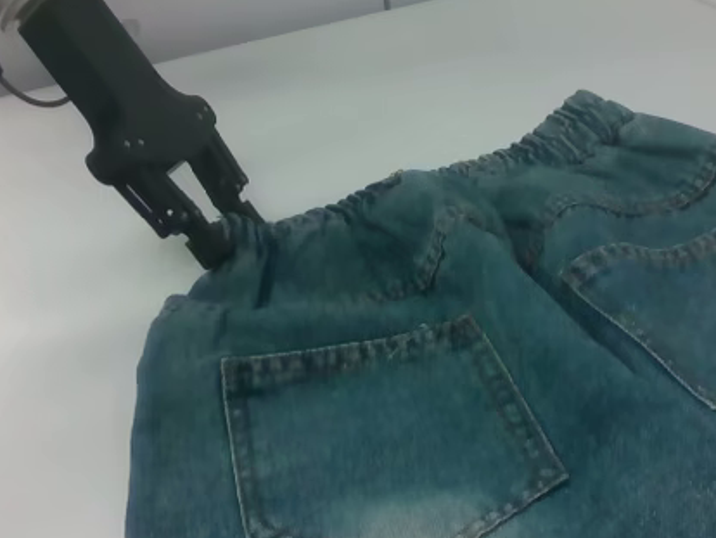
Q1. Is the point at (464,49) or is the point at (208,243) the farther one from the camera?
A1. The farther one is the point at (464,49).

Q2. Find the distance between the point at (642,187) and the point at (348,526). Measure in cm.
A2. That's roughly 25.5 centimetres.

Q3. What's the depth to the point at (287,262)? Measure in cm.
A3. It's roughly 50.4 centimetres from the lens.

Q4. How far is the point at (348,526) from where the picture was taken? Measure in cm.
A4. Estimated at 35.8 centimetres.

